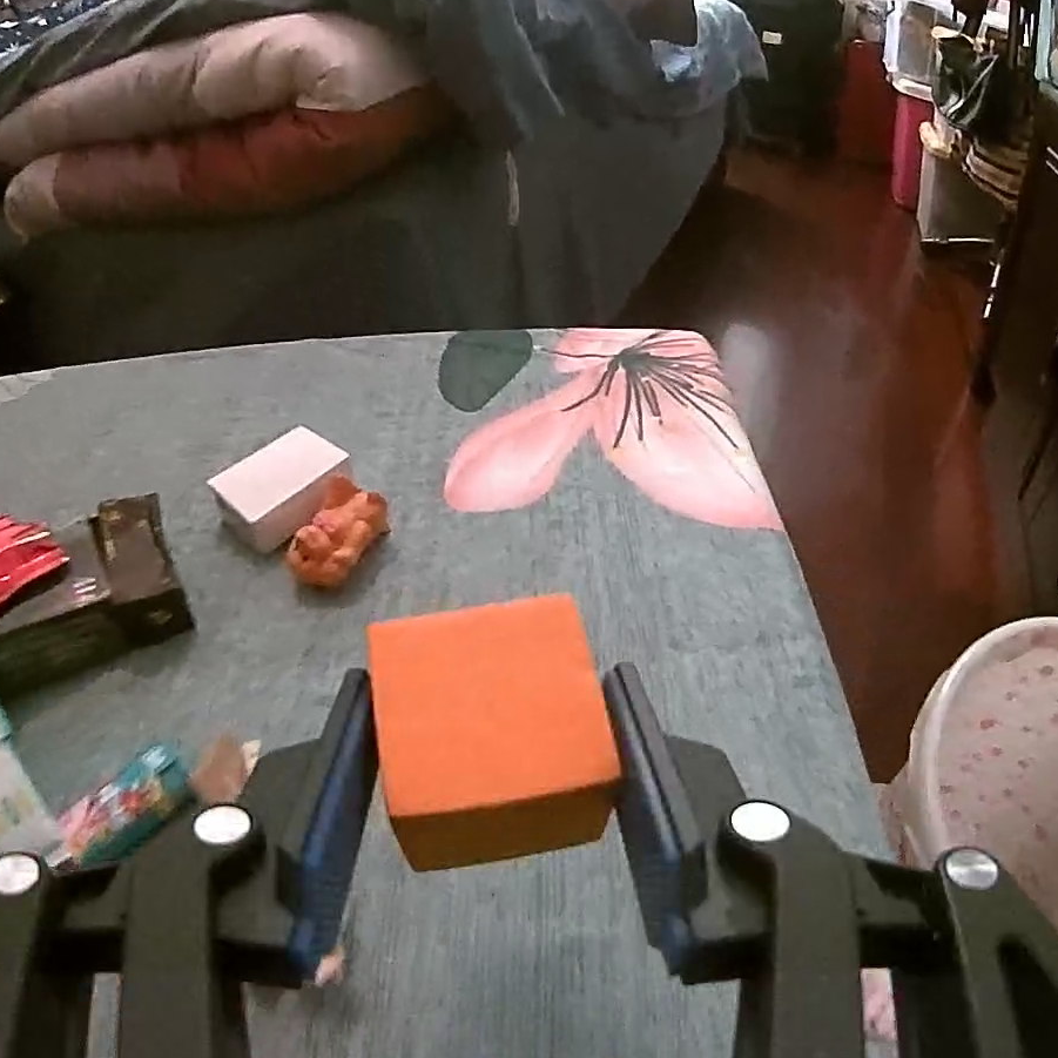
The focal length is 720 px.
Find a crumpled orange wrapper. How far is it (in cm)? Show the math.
Position in the image: (337, 538)
Opposite edges: (303, 586), (369, 493)
Size in pixels = sqrt((369 - 303)^2 + (586 - 493)^2) = 114 px
True size: about 4.1 cm
Distance from the camera = focal length * true size / size in pixels = 720 * 4.1 / 114 = 25.9 cm
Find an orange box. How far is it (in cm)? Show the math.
Position in the image: (492, 734)
Opposite edges: (377, 752), (608, 714)
Size in pixels = sqrt((608 - 377)^2 + (752 - 714)^2) = 234 px
True size: about 3.3 cm
Distance from the camera = focal length * true size / size in pixels = 720 * 3.3 / 234 = 10.2 cm
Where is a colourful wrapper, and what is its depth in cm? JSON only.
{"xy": [128, 800], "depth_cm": 18.1}
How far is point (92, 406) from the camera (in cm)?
35.7
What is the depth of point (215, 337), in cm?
63.9
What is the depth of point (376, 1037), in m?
0.14
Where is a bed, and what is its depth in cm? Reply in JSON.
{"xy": [317, 110], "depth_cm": 45.4}
